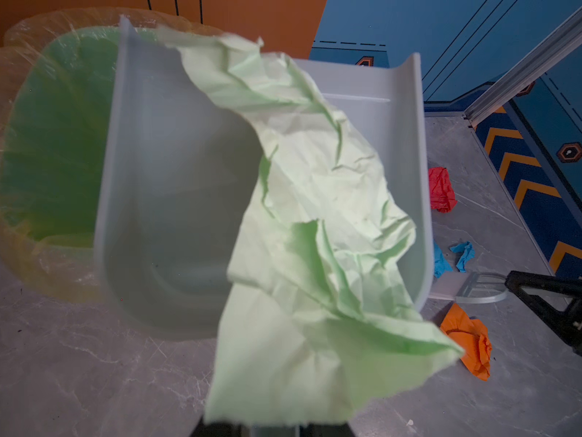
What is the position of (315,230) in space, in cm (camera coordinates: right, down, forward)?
(0.7, 0.3, 7.2)

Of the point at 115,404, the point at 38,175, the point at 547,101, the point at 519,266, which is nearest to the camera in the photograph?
the point at 38,175

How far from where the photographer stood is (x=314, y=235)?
72mm

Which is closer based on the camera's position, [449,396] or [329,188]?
[329,188]

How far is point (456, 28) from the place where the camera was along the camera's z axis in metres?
0.522

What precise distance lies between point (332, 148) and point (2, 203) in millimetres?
209

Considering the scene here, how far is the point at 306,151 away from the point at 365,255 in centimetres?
3.7

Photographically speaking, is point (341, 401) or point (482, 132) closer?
point (341, 401)

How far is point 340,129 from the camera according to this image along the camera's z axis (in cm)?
8.6

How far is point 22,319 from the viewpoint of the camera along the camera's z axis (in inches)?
12.67

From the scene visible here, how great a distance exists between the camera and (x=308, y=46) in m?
0.466

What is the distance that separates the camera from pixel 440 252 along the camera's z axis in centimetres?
54.4

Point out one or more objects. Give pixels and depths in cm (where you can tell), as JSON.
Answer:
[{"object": "pale green paper scrap", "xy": [308, 226], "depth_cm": 7.2}, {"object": "grey-blue dustpan", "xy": [164, 190]}]

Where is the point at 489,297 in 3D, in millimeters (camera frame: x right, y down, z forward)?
(263, 99, 352)

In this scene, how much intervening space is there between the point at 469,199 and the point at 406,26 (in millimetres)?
401

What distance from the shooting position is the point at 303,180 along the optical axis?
75mm

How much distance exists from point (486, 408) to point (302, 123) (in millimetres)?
613

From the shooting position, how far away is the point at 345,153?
0.085 meters
